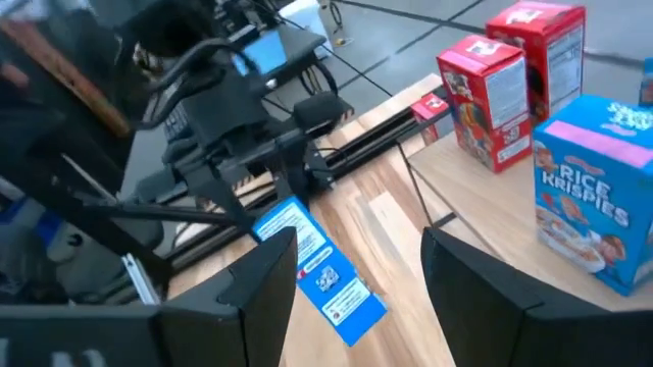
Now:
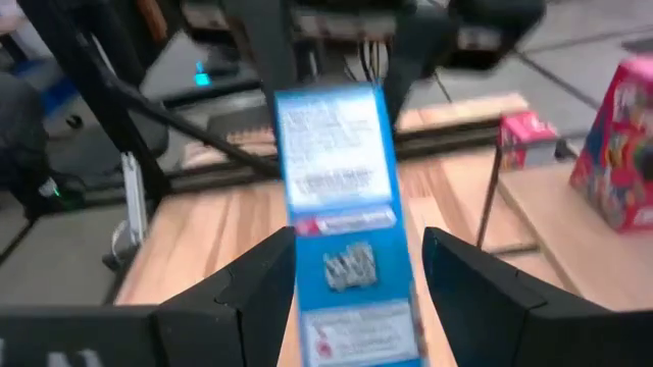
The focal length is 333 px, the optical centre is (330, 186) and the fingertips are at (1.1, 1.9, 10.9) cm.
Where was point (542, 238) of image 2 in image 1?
[449, 202]
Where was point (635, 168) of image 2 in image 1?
[478, 125]
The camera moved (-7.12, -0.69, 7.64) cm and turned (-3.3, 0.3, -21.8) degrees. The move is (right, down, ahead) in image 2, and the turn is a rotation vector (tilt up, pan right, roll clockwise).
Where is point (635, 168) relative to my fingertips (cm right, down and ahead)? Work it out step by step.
Same point in image 1: (478, 125)
Lens distortion: small
Without the rotation = (478, 125) rotated by (3.3, -0.3, 21.8) degrees = (493, 165)
Disparity in x = 493 - 635 = -142 px
Pixels from centre = 493 - 330 = 163 px
Depth = (focal length * move right - pixels from centre * move ahead) / disparity = (333 * (-7.12) - 163 * 7.64) / (-142) = (-2370.96 - 1245.32) / (-142) = -3616.28 / (-142) = 25.5 cm
Right of the camera ~ 23.7 cm
Down from the camera ~ -1.4 cm
From the fingertips = (right, down, depth) - fingertips = (23.7, -1.4, 25.5) - (1.1, 1.9, 10.9) = (22.6, -3.3, 14.6) cm
Between the fingers? no
